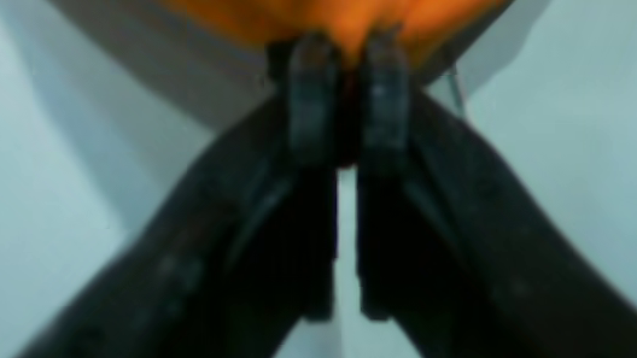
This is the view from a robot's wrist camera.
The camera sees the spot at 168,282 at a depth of 3 inches.
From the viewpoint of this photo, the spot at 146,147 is 6 inches away.
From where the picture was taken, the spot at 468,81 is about 7 inches away.
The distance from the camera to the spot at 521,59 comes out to 7 inches.
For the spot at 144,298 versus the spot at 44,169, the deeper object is the spot at 44,169.
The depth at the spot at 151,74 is 6 inches.
